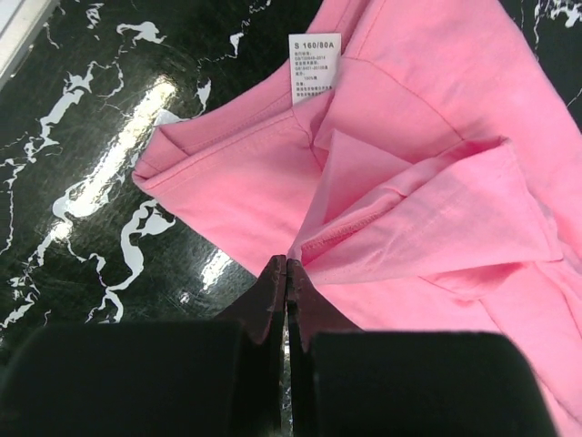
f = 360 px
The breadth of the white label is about 27 mm.
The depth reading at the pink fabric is 213 mm.
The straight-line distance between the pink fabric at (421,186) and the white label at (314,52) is 101 mm.
